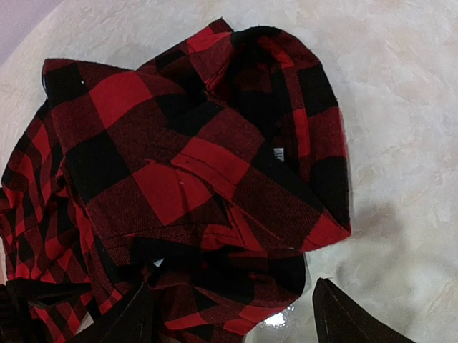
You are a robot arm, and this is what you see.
<question>What distance separates the plaid cloth near x=147, y=167 from the camera?
[a] 78 millimeters
[b] 139 millimeters
[c] 250 millimeters</question>
<answer>b</answer>
<question>How much up or down, in tool terms, separates the jaws' aim from the plaid cloth near x=147, y=167?
[a] 30 millimeters down
[b] 30 millimeters up</question>
<answer>b</answer>
